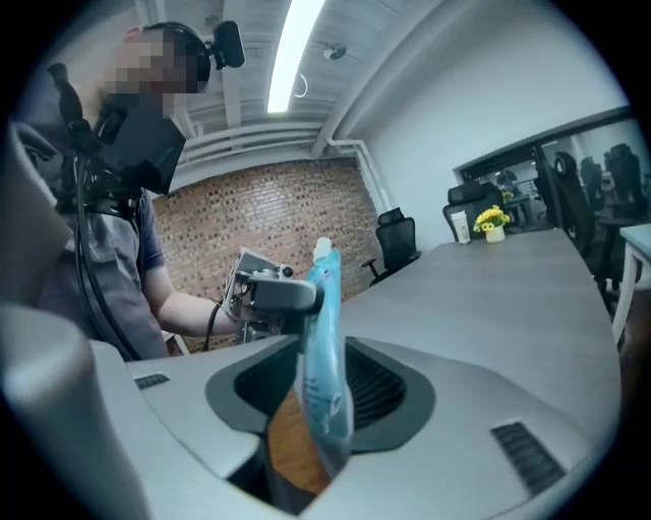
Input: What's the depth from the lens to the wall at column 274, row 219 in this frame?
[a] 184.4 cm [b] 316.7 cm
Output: a
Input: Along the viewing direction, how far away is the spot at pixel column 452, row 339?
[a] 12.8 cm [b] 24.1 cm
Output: b
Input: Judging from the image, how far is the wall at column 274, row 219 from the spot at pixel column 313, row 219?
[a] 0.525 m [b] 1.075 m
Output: a
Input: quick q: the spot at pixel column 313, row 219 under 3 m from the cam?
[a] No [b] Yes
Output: b
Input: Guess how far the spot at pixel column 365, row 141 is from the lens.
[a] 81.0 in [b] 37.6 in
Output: a
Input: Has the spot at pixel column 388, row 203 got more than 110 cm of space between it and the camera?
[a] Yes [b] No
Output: a
